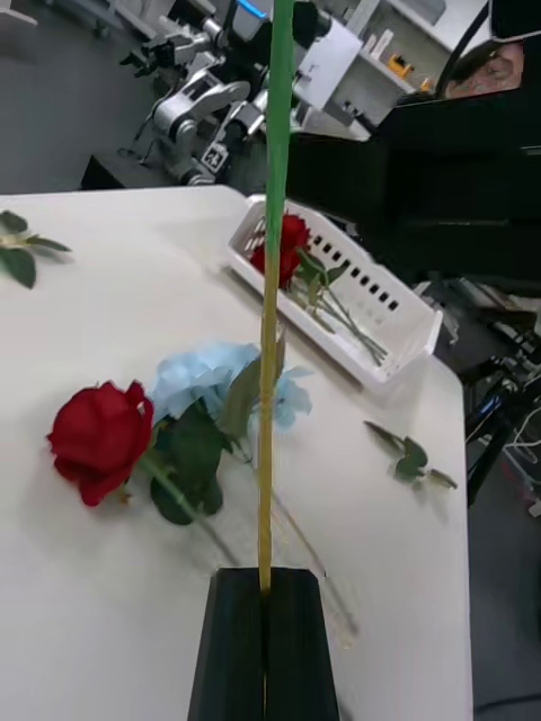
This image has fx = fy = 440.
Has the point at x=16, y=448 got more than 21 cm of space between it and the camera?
Yes

